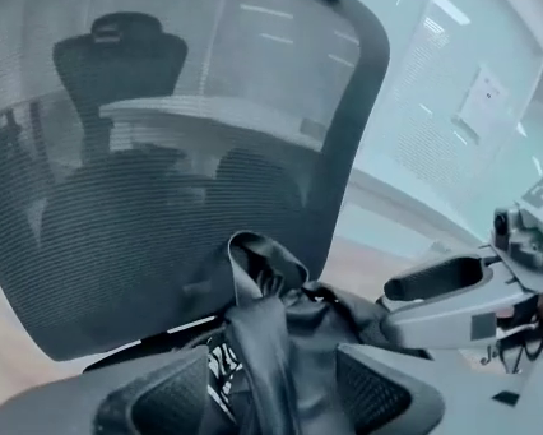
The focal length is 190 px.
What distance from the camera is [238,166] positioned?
21.6 cm

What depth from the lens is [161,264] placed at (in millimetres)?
190

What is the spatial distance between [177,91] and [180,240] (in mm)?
148

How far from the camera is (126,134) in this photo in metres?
0.14

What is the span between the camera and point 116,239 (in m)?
0.16

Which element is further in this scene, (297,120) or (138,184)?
(297,120)

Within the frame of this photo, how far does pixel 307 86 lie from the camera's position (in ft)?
0.76

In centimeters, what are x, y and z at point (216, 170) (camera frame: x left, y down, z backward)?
(5.9, -5.1, -20.3)

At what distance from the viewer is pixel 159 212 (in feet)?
0.59

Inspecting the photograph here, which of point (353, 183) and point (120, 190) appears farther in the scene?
point (353, 183)

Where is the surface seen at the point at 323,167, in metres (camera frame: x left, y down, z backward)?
(-0.077, -0.076, -0.285)

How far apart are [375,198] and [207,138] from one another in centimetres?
34.2

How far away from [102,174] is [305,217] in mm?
255

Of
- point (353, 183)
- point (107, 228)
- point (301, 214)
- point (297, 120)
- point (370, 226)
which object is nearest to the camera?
point (107, 228)

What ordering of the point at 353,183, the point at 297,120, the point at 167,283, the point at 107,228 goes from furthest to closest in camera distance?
the point at 353,183, the point at 297,120, the point at 167,283, the point at 107,228

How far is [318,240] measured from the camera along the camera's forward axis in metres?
0.32

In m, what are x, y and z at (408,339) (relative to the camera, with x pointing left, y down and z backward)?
(-0.090, 0.076, -0.092)

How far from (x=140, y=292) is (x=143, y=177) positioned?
12.5 cm

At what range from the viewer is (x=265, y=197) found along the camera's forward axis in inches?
9.72

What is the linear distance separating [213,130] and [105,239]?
151 mm

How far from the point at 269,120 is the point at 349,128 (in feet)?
0.45

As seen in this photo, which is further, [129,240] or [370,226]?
[370,226]

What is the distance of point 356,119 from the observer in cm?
27.7
